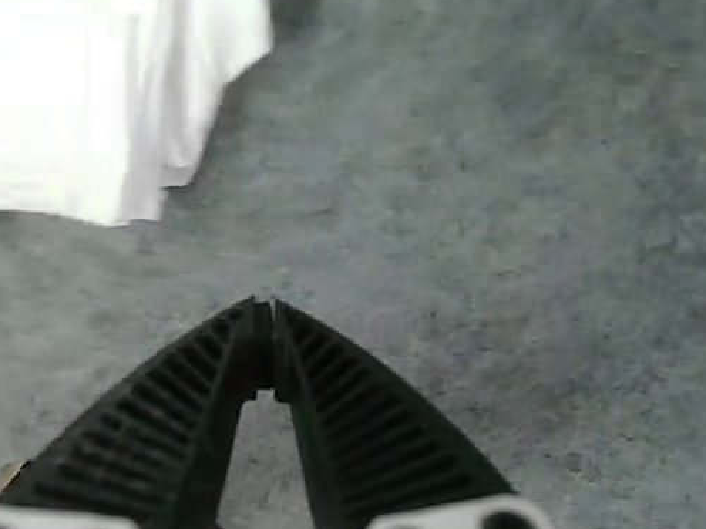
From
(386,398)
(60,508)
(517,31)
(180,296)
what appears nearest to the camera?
(60,508)

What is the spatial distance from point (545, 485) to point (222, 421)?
17.3 centimetres

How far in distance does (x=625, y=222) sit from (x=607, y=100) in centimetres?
3.8

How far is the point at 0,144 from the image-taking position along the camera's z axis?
0.178 metres

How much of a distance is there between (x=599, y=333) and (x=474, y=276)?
1.80 inches

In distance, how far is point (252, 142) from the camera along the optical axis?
0.180m

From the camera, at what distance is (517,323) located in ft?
0.692

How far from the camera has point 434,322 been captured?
0.690 ft

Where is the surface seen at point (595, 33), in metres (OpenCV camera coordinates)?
(0.062, -0.059, 0.168)

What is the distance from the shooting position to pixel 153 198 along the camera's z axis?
0.186 metres

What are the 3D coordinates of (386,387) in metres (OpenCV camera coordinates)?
(0.005, 0.020, 0.106)

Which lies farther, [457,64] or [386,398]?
[457,64]

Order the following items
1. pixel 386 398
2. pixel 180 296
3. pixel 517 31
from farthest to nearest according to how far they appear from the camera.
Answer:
pixel 180 296
pixel 517 31
pixel 386 398

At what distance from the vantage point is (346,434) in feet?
0.317

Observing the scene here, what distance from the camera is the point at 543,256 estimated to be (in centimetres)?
20.0

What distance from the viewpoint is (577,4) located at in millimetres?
164

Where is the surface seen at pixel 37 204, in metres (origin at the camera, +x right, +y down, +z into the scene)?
(-0.093, -0.018, 0.186)

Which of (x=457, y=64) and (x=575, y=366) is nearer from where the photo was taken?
(x=457, y=64)

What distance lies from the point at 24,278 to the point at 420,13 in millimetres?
144

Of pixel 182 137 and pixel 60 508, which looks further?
pixel 182 137

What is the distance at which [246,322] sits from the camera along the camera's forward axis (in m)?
0.122

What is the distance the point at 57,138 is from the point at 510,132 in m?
0.127

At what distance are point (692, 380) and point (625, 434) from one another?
29mm
